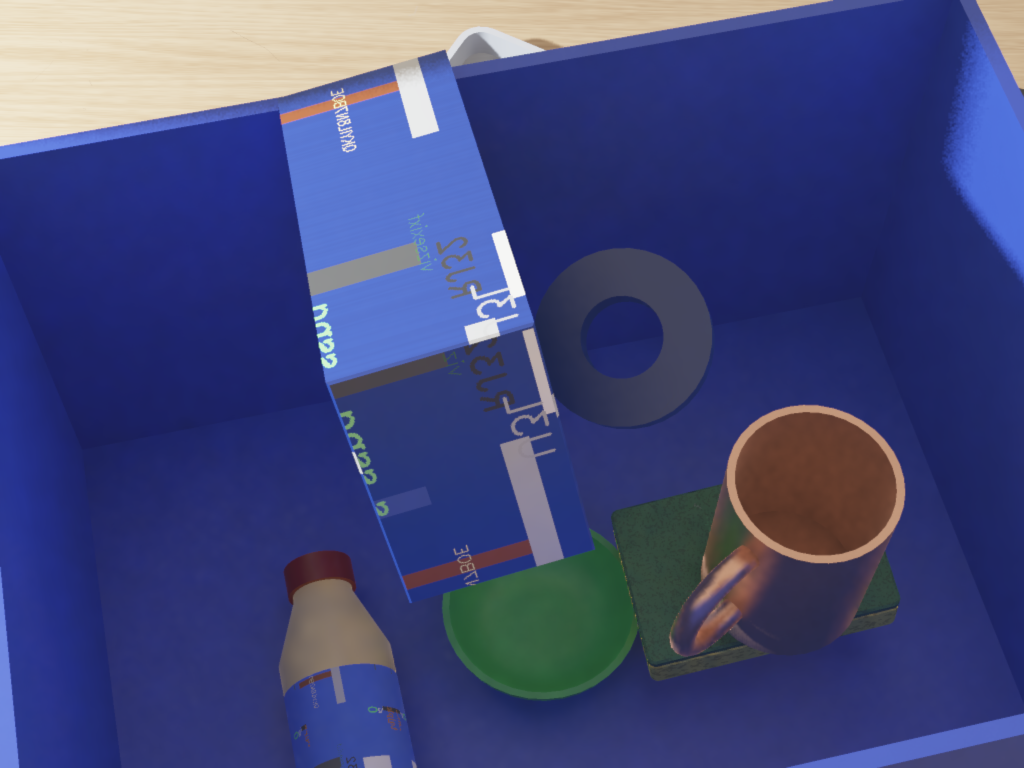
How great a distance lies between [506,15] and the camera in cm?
98.9

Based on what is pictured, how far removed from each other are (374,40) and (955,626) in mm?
443

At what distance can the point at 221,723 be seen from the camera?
30.47 inches

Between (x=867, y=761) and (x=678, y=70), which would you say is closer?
(x=867, y=761)

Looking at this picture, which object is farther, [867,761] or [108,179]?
[108,179]

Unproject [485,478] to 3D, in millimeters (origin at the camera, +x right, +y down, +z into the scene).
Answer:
(-9, 31, 581)

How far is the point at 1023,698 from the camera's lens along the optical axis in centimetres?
77.9

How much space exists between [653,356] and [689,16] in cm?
22.6

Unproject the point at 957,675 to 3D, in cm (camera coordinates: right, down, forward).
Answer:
(19.7, 12.9, 78.7)

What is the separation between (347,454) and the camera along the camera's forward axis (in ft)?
2.764

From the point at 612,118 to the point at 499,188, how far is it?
0.188ft

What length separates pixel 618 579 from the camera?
2.586 feet

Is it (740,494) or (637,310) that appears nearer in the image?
(740,494)

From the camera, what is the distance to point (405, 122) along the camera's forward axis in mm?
643

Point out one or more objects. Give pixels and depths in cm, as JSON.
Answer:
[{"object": "box", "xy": [428, 330], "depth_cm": 55.3}, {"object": "bottle", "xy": [339, 673], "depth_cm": 73.4}]

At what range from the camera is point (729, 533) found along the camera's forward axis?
667mm

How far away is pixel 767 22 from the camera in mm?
695

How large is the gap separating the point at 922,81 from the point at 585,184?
0.485ft
